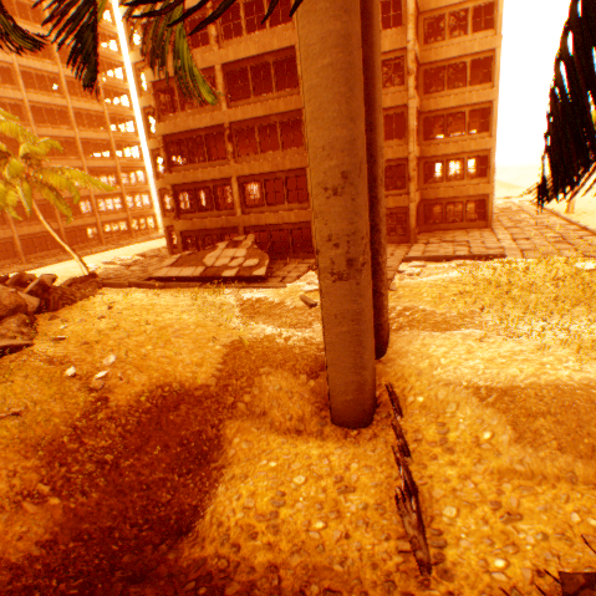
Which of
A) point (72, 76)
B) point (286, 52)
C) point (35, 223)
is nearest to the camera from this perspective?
point (286, 52)

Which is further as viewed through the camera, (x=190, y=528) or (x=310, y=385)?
(x=310, y=385)

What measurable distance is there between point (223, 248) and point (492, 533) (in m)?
20.2

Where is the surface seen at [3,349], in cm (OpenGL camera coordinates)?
(-829, -145, -1084)

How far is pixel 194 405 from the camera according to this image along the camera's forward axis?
11497mm

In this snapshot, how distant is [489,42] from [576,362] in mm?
24594

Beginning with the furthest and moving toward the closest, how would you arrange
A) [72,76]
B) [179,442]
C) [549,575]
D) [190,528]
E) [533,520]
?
[72,76]
[179,442]
[190,528]
[533,520]
[549,575]

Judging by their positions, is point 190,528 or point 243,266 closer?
point 190,528

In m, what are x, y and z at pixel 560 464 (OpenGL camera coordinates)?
(5.74, -3.68, -8.76)

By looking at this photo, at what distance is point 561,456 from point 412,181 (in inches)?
805

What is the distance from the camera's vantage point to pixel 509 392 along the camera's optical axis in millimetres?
10486

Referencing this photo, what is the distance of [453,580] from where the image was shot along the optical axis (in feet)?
22.2

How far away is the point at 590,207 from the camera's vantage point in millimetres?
37130

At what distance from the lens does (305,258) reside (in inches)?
979

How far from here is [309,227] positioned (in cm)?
2422

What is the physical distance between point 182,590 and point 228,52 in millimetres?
24650

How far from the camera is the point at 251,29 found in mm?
27484

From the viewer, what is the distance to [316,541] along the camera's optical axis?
25.5 feet

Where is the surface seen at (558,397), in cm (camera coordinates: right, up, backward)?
(633, -246, -984)

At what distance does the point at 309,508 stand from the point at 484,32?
30762mm

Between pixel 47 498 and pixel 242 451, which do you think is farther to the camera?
pixel 242 451

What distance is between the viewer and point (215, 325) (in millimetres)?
15147

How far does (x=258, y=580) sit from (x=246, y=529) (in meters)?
1.21
